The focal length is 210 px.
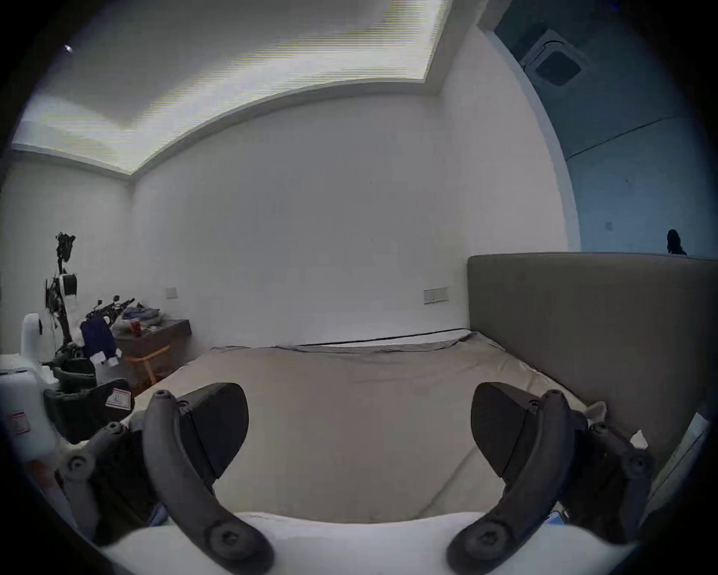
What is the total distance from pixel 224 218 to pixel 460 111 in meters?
2.05

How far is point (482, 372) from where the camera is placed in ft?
2.59

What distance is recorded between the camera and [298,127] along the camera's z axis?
125.7 centimetres

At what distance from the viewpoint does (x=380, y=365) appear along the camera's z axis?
1.03m

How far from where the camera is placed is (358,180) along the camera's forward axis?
4.278 ft

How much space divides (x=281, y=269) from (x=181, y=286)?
995mm

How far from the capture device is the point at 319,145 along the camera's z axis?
4.185 feet

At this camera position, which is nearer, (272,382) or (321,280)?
(272,382)

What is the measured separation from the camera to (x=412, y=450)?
47.4 centimetres

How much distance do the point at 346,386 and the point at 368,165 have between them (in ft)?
4.37

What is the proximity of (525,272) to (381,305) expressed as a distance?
897 mm

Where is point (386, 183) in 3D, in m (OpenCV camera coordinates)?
(0.186, -0.696, 1.302)

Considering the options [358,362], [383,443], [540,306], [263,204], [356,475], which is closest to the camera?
[356,475]

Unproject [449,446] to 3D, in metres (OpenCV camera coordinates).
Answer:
(0.256, 0.445, 0.457)

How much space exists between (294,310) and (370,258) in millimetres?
618

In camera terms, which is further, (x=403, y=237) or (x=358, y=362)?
(x=403, y=237)

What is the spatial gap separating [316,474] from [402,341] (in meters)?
0.99

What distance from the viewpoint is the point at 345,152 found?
1.28m

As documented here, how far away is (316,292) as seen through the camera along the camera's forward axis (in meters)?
1.40

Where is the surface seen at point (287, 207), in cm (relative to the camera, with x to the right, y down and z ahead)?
(-48.7, -54.6, 133.4)

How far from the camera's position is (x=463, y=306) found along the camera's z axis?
139.6 centimetres

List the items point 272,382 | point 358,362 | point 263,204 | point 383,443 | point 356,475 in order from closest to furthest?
1. point 356,475
2. point 383,443
3. point 272,382
4. point 358,362
5. point 263,204

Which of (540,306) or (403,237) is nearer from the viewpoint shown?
(540,306)
